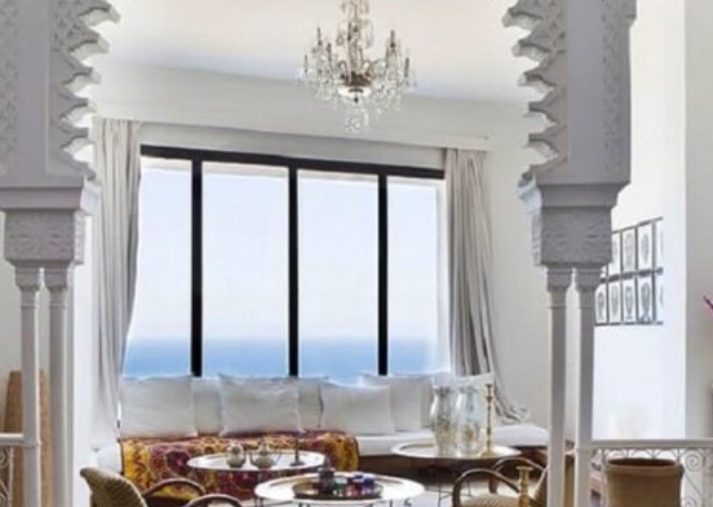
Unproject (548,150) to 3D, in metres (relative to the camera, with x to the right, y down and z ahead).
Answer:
(0.87, -0.47, 4.66)

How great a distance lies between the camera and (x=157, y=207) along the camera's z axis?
30.7 ft

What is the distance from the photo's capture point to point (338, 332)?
10087mm

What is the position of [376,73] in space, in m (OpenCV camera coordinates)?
(0.13, -1.22, 6.96)

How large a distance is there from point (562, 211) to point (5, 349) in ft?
12.4

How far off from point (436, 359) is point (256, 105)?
3145 millimetres

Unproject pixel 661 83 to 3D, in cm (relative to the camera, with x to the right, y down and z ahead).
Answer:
(210, -117, 716)

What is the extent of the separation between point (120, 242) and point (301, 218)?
193 cm

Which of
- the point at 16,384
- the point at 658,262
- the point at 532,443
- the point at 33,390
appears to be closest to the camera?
the point at 33,390

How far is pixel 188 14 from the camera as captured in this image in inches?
293

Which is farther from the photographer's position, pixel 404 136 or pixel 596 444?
pixel 404 136

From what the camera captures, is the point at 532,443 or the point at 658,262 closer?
the point at 658,262

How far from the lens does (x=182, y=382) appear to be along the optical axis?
8914 millimetres

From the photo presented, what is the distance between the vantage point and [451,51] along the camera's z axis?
8.56 meters

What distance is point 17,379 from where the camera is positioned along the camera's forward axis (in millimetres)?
6406

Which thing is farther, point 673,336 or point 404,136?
point 404,136

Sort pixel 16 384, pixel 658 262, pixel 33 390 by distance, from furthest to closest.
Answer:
1. pixel 658 262
2. pixel 16 384
3. pixel 33 390

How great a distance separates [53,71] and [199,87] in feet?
15.7

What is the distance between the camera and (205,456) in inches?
296

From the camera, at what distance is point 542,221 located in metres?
4.58

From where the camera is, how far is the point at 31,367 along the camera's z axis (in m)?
4.48

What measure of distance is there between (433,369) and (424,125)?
2.45 metres

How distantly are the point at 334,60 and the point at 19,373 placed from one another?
296 centimetres
